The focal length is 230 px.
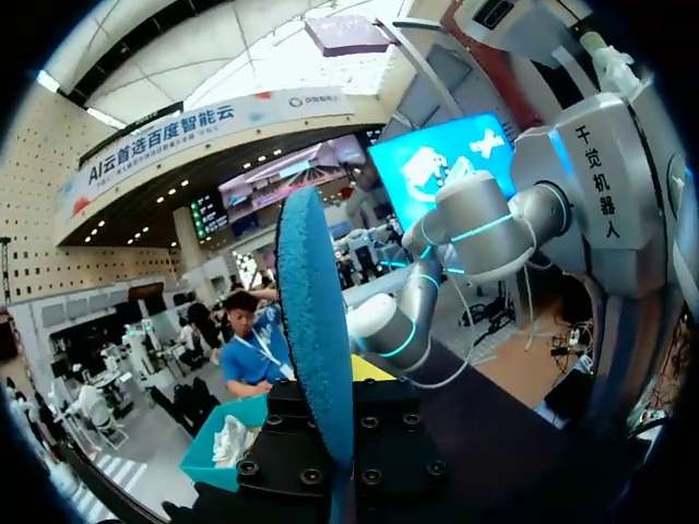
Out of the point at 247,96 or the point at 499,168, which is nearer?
the point at 499,168

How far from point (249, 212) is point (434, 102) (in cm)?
517.8

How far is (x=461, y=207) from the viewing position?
1.035 ft

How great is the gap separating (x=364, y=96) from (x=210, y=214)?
539.6 centimetres

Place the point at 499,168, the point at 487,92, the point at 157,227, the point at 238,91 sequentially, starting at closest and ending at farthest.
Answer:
the point at 499,168, the point at 487,92, the point at 238,91, the point at 157,227

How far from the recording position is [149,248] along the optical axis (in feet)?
17.630

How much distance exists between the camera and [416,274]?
22.21 inches

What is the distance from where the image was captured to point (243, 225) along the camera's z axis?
5918 mm

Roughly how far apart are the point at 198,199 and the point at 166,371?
477.8cm

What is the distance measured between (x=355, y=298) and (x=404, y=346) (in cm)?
184.2

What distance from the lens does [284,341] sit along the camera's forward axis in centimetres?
149.9

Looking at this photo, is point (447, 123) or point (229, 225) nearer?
point (447, 123)

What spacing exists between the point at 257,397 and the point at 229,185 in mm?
6340

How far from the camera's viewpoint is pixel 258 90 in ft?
13.016

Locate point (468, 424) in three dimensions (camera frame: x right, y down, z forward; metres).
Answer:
(0.303, 0.395, 0.424)

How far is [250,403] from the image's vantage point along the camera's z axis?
2.311ft

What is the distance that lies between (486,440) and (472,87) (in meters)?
3.008

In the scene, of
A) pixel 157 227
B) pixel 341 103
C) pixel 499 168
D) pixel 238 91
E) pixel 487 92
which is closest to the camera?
pixel 499 168

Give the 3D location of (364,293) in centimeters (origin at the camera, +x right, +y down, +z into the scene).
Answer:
(16.9, 25.9, 232.1)

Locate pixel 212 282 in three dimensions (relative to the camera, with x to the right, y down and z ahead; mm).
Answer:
(-3967, 435, 5968)

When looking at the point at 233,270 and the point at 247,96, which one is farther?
the point at 233,270

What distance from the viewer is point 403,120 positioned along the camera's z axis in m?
3.248

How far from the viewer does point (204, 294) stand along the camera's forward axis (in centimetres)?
591.0
